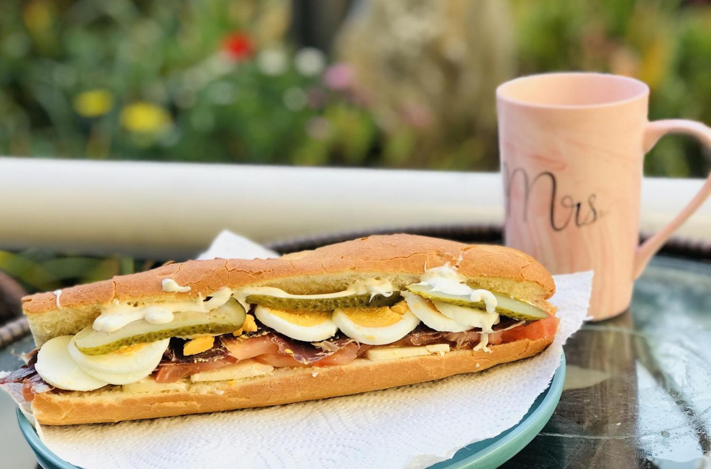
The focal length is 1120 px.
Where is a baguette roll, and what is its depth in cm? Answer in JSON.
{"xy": [291, 281], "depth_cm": 52.6}
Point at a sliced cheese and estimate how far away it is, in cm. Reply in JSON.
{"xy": [233, 372], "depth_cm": 52.8}
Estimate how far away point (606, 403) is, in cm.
52.9
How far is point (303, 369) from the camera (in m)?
0.53
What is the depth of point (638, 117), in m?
0.56
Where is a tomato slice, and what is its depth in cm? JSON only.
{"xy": [326, 361], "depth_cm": 53.0}
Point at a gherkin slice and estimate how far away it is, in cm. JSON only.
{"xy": [165, 331], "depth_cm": 51.0}
